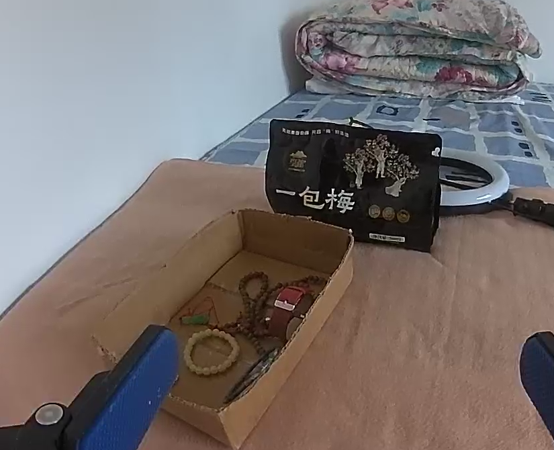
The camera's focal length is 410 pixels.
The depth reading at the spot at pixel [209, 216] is 64 centimeters.
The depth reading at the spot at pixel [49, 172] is 55 centimeters.
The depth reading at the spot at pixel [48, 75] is 52 centimeters.
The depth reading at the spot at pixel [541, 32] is 125 centimeters.
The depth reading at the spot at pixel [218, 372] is 37 centimeters.
